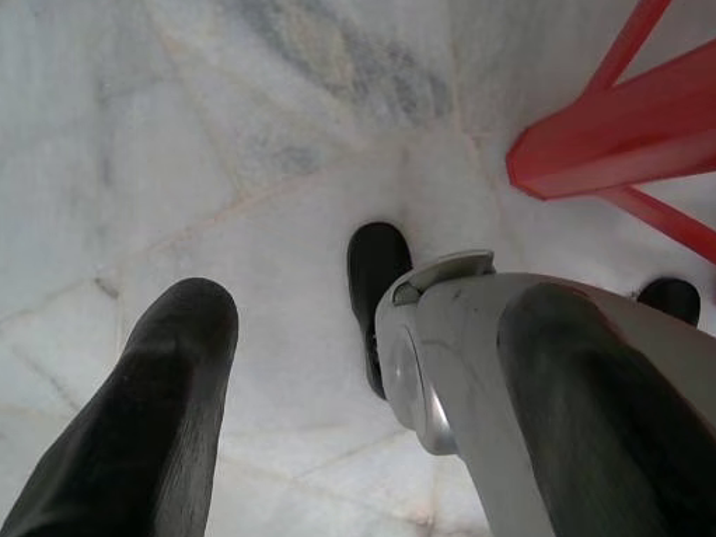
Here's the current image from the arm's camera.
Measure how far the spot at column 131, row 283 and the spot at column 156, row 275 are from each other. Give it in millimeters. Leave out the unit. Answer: 30
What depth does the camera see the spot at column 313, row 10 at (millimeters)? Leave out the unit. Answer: 594
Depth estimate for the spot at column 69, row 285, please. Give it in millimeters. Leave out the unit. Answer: 610
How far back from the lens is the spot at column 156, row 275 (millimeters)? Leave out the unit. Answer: 611
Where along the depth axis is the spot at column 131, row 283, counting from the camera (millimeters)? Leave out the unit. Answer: 611
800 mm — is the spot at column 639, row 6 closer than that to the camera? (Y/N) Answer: Y
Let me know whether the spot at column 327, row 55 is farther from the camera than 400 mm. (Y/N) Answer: Y
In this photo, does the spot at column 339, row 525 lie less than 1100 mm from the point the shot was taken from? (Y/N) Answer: Y
